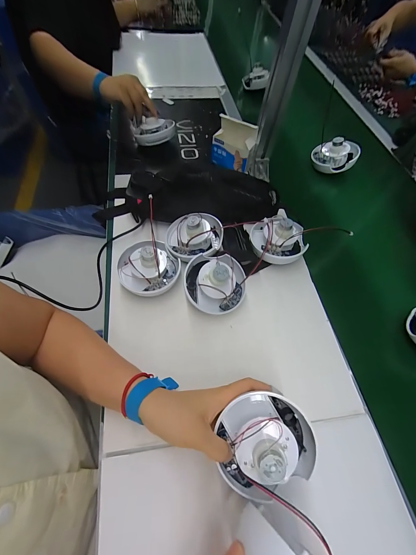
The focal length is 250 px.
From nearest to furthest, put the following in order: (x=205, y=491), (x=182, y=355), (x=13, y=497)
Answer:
(x=13, y=497) < (x=205, y=491) < (x=182, y=355)

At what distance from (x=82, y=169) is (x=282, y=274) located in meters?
1.387

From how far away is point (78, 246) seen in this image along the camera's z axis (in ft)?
2.554

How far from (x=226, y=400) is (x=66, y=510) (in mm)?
184

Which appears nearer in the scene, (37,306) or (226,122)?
(37,306)

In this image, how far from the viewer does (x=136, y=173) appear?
20.28 inches

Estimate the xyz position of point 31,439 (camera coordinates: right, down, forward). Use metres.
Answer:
(-0.156, 0.144, 0.206)

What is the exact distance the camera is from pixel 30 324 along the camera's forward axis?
29.5cm

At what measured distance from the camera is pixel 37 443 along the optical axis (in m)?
0.209

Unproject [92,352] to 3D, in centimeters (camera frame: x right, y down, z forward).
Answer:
(-15.1, 10.0, 31.2)

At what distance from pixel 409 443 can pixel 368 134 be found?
898 mm

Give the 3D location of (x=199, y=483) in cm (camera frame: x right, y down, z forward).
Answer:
(-1.1, 26.0, 29.6)

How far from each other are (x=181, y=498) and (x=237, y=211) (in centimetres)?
48.8

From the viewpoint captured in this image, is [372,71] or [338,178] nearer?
[338,178]

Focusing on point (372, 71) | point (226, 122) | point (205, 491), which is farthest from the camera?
point (372, 71)

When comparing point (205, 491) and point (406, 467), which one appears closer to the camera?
point (205, 491)

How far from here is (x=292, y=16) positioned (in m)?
0.384

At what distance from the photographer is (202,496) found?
289mm

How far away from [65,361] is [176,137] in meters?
0.636

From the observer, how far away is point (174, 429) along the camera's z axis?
9.77 inches

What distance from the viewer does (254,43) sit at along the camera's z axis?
1.293 m

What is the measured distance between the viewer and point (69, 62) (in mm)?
614

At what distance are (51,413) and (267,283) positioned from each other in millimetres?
368
